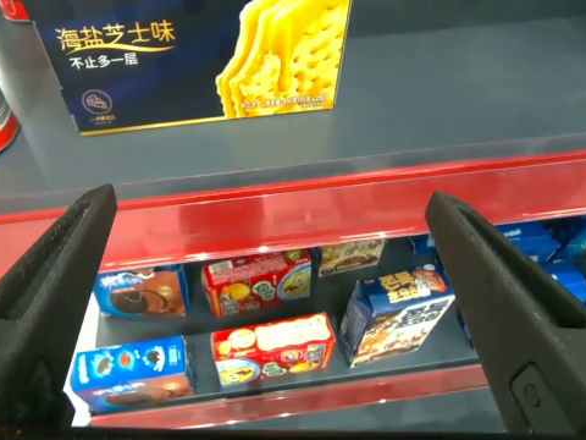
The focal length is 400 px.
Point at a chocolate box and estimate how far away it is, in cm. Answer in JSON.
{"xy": [261, 352], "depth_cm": 45.9}
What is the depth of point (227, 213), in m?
0.21
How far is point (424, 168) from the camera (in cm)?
21.4
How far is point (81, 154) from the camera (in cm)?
22.4
